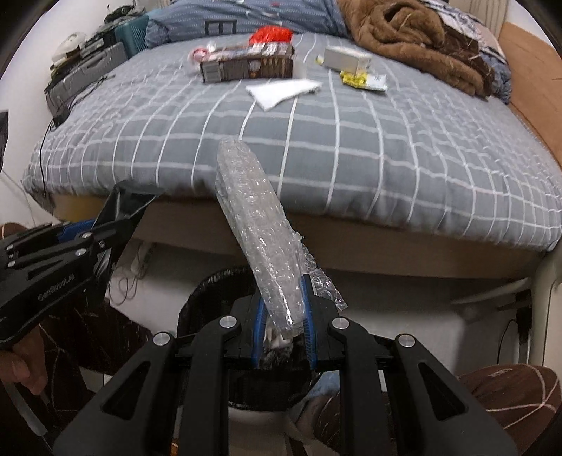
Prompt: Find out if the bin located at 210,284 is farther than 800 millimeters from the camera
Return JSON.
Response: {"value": false}

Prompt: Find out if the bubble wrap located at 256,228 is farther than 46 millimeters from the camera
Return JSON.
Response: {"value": true}

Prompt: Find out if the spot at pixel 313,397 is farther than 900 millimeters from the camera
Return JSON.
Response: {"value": false}

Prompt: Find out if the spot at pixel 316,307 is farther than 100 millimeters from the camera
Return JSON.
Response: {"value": false}

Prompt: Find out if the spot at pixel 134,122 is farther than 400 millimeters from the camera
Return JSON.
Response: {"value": false}

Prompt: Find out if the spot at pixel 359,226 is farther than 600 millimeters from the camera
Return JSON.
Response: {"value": false}

